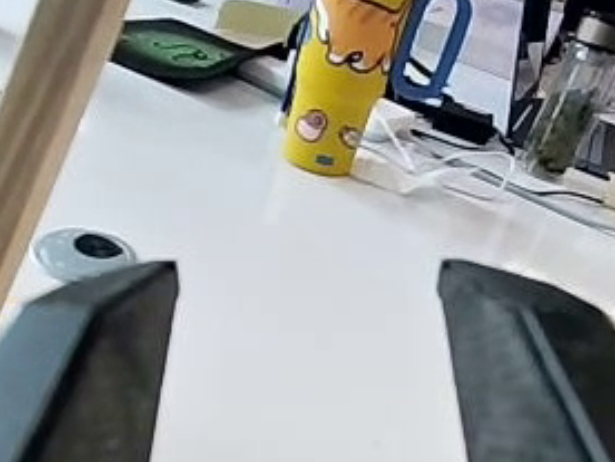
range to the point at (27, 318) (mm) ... 74
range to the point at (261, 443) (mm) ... 294
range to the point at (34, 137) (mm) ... 193
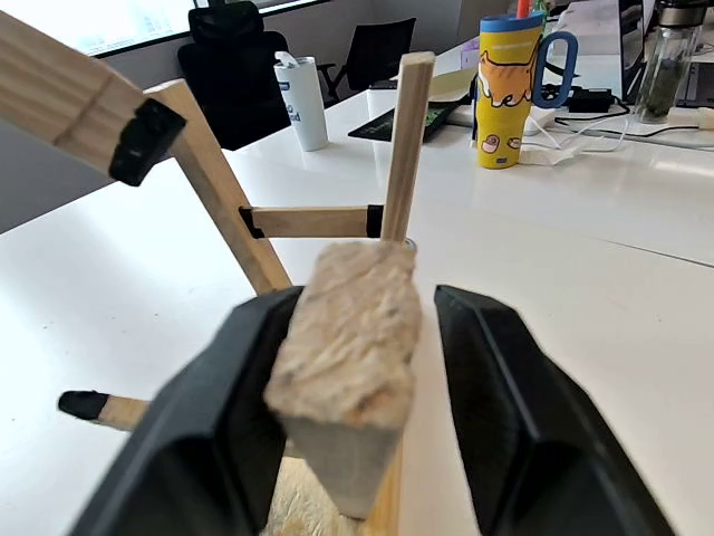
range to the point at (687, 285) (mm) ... 330
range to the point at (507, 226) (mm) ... 445
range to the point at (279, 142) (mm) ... 849
